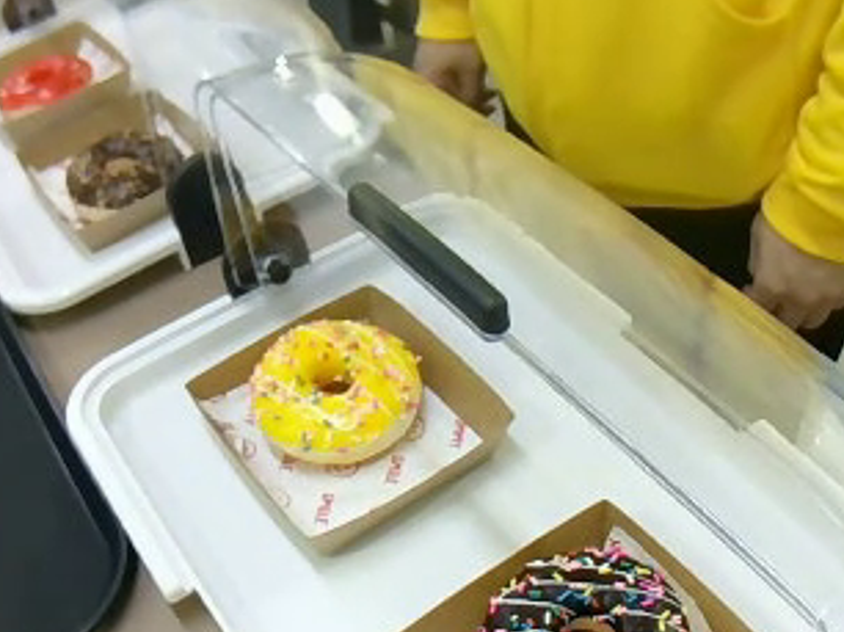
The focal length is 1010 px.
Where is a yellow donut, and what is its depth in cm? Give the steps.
Location: (335, 384)
Opposite edges: (252, 391), (420, 391)
Span in the image = 420 − 252 = 168 px
Actual span ≈ 9.5 cm
Distance = focal length × actual span / span in the image = 1010 × 9.5 / 168 = 57.1 cm
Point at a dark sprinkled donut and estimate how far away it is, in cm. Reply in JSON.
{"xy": [599, 591], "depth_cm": 45.8}
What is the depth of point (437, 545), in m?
0.516
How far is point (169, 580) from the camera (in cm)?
51.8
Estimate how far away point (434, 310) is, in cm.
64.5
